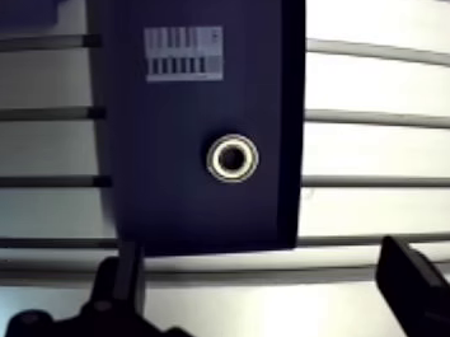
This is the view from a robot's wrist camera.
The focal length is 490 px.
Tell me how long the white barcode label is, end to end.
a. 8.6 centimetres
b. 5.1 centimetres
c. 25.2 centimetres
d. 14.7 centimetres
b
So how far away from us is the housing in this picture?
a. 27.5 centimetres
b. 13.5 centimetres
a
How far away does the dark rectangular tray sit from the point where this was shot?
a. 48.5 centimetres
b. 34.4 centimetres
b
